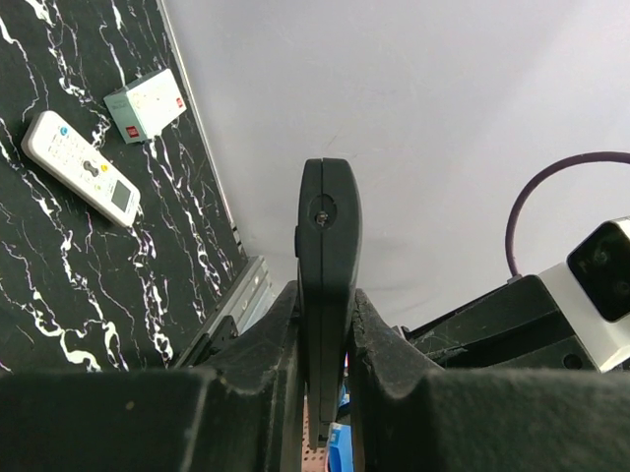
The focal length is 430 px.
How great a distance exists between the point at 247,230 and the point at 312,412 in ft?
2.385

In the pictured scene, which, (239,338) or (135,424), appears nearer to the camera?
(135,424)

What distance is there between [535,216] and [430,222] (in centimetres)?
17.7

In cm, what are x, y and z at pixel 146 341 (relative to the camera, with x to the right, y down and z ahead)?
(-19.3, 12.1, 49.4)

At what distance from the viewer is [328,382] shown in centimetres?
10.9

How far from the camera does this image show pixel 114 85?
505mm

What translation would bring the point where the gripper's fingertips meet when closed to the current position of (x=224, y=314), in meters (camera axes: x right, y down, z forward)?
(-0.146, 0.105, 0.532)

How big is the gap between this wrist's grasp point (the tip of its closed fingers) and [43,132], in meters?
0.341

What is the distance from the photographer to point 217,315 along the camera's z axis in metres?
0.661

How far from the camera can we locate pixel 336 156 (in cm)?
73.2

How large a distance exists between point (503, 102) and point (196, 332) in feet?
1.870

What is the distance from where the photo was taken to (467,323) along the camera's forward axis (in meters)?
0.207

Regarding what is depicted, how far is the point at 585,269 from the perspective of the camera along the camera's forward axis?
213mm

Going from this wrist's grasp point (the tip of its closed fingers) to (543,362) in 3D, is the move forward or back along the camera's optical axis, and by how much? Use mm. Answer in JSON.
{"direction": "forward", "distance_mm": 49}

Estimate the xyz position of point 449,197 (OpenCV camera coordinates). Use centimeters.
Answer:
(23.1, -6.7, 72.2)

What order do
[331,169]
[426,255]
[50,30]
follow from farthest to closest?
1. [426,255]
2. [50,30]
3. [331,169]

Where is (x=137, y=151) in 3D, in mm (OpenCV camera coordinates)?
(-216, -102, 528)

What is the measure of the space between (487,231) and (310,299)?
0.715 metres

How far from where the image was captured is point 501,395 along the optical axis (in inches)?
1.27

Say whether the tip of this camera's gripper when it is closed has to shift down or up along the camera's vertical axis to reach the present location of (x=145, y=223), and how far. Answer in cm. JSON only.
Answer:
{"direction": "up", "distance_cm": 3.4}

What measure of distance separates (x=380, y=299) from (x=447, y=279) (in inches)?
5.36

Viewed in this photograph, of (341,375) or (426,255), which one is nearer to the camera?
(341,375)

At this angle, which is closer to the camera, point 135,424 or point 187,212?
point 135,424

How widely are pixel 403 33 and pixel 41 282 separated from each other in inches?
22.27

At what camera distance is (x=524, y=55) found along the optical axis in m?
0.608

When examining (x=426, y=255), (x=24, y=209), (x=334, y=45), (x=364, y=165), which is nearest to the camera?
(x=24, y=209)

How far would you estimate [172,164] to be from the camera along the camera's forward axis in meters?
0.599
